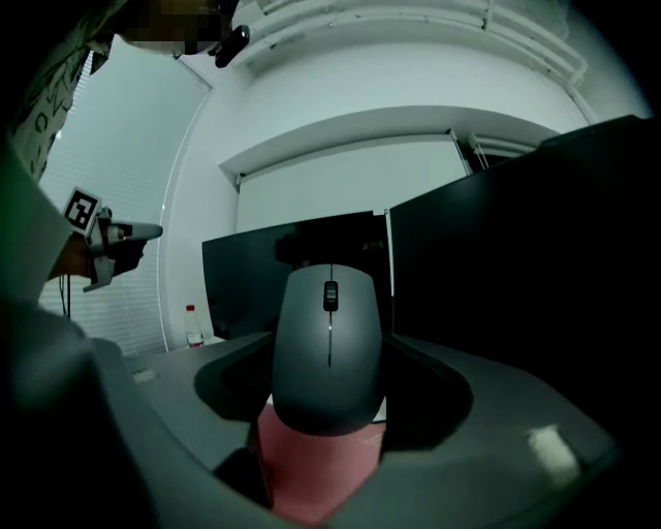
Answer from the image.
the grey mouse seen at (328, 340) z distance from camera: 2.8 inches
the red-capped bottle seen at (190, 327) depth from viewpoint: 16.8 inches
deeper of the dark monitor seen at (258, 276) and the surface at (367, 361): the dark monitor seen at (258, 276)
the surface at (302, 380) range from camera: 2.4 inches
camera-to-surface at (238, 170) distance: 33.1 inches
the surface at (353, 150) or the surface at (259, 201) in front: the surface at (353, 150)
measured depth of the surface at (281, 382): 2.5 inches
